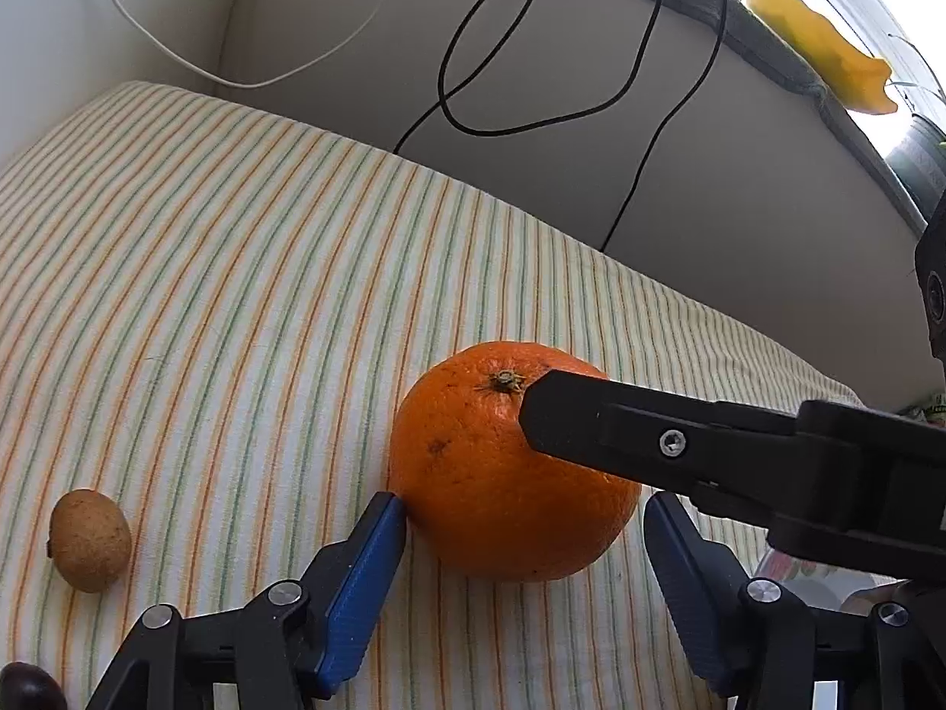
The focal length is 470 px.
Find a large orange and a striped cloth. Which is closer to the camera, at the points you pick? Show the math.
Large orange: pixel (500, 510), depth ≈ 10.6 cm
Striped cloth: pixel (195, 303), depth ≈ 13.1 cm
Comparison: 10.6 < 13.1
Closer: large orange
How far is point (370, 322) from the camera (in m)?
0.167
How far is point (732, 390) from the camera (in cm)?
27.1
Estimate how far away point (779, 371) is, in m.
0.324
